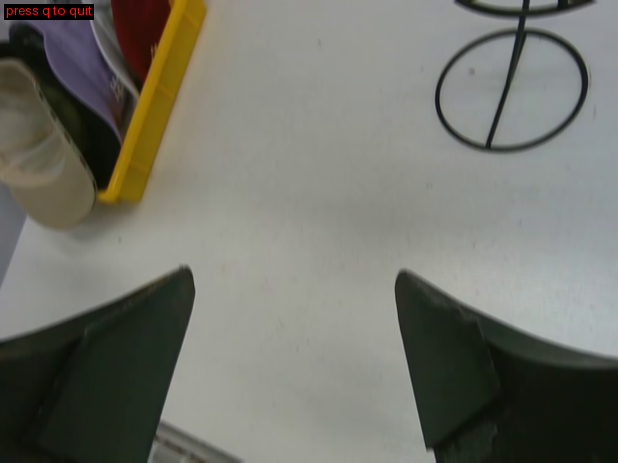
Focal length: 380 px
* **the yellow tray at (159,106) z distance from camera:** 57 centimetres
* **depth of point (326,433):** 39 centimetres
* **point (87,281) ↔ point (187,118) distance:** 30 centimetres
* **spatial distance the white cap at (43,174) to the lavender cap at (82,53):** 19 centimetres
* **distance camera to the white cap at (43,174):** 57 centimetres
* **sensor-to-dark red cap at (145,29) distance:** 56 centimetres
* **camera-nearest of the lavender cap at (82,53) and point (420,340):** point (420,340)
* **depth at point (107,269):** 57 centimetres
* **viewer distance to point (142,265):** 55 centimetres
